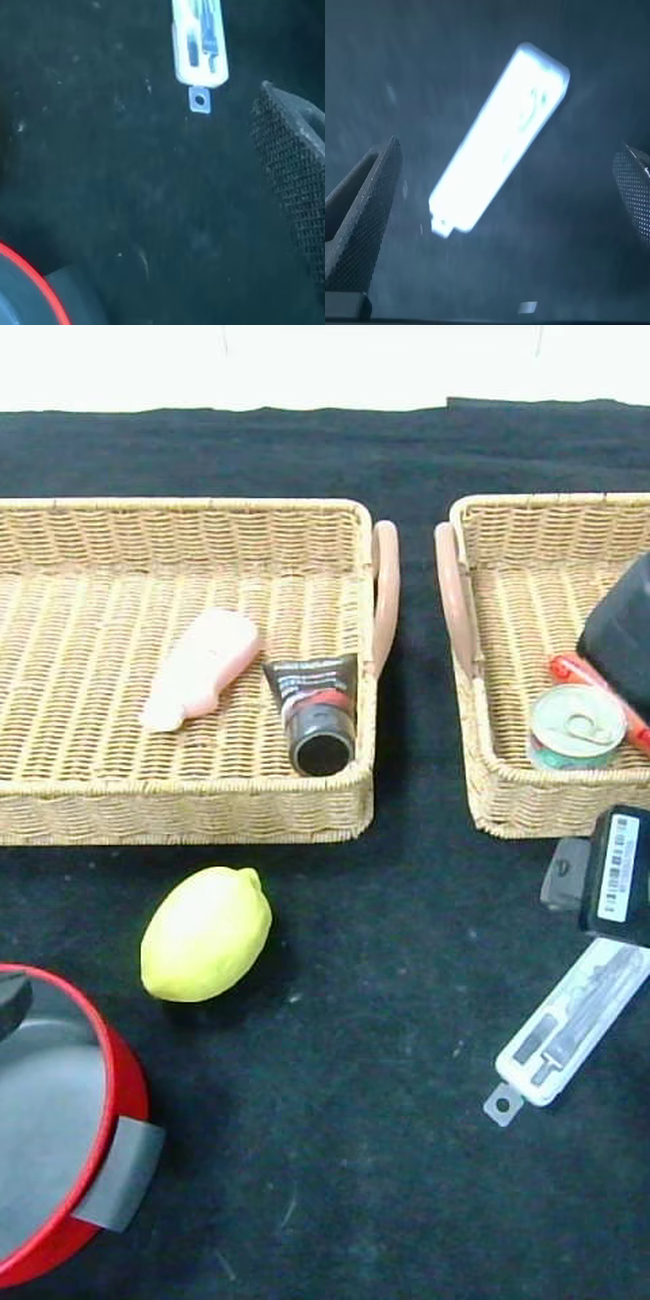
lens-to-point (84,143) distance ... 349 millimetres
lens-to-point (45,235) distance ... 317 millimetres
lens-to-point (0,215) distance ... 308 millimetres
lens-to-point (2,165) distance ... 319 millimetres
lens-to-point (101,38) distance ... 382 millimetres
lens-to-point (309,54) distance ... 462 millimetres
point (309,54) to point (146,284) dist ... 237 millimetres
point (146,284) observed depth ... 336 millimetres
